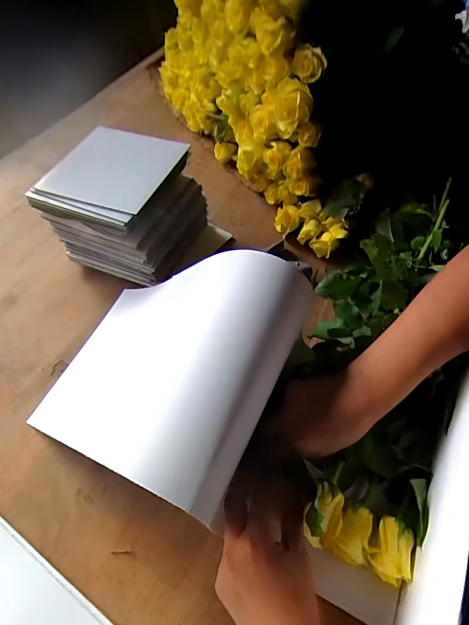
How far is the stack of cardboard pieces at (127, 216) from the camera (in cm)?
56.0
